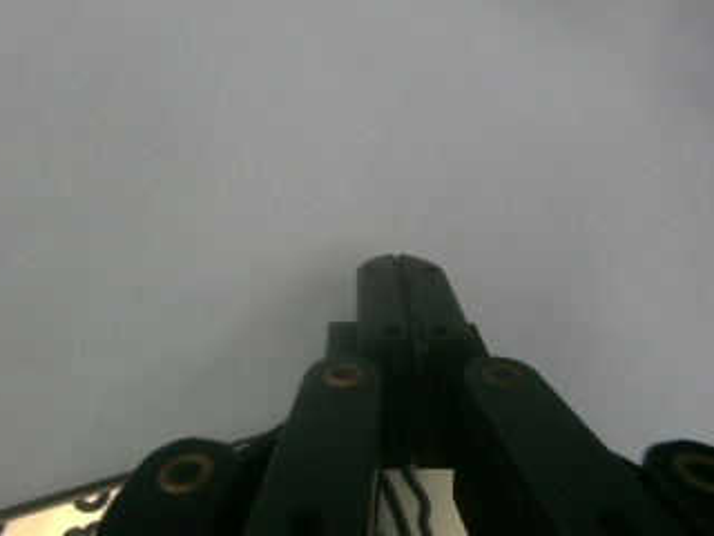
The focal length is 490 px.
The surface at x=226, y=336 has a depth from the camera of 10.4 cm.
The scene depth at the surface at x=114, y=412 is 9.4 cm.
From the look of it, the surface at x=110, y=414 is 9.3 cm from the camera.
The nearer to the camera, of the surface at x=679, y=251 and the surface at x=659, y=50, is the surface at x=679, y=251.
Relative to the camera, the surface at x=614, y=159 sits at a depth of 15.2 cm.
